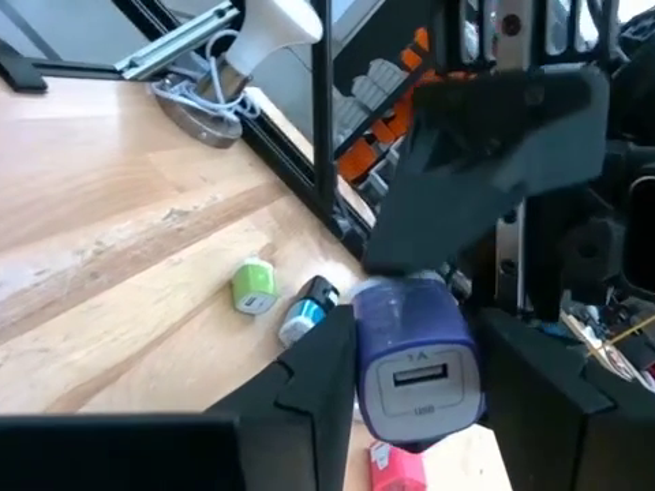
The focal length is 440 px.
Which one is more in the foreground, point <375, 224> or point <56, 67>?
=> point <375, 224>
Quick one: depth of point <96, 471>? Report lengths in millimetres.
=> 38
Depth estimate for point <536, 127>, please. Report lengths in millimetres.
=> 119
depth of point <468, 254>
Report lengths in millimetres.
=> 170
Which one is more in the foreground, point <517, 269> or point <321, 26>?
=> point <517, 269>
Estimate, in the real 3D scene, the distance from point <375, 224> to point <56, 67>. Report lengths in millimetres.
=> 408
